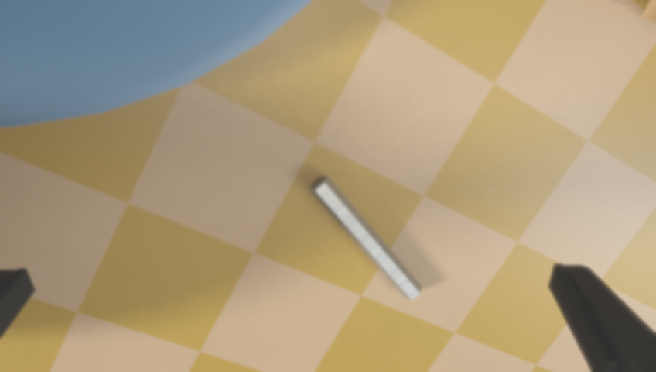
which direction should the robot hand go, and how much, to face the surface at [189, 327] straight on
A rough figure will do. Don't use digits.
Left by twenty-seven millimetres and down by thirty-one millimetres.
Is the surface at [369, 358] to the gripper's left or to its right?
Right.
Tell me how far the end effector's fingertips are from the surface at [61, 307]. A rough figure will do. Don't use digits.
Fifty-nine millimetres.
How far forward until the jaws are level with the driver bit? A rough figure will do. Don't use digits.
Twenty-four millimetres.
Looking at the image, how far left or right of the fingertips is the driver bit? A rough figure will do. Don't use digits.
Right by sixteen millimetres.
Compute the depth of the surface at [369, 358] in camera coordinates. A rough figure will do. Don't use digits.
One hundred thirty-nine millimetres.
